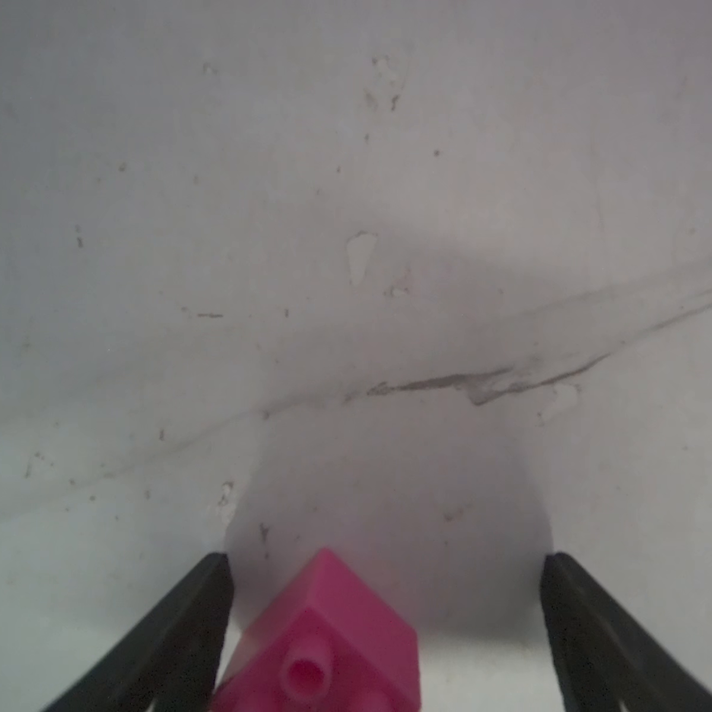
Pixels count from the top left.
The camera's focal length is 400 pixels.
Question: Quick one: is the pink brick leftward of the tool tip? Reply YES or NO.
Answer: YES.

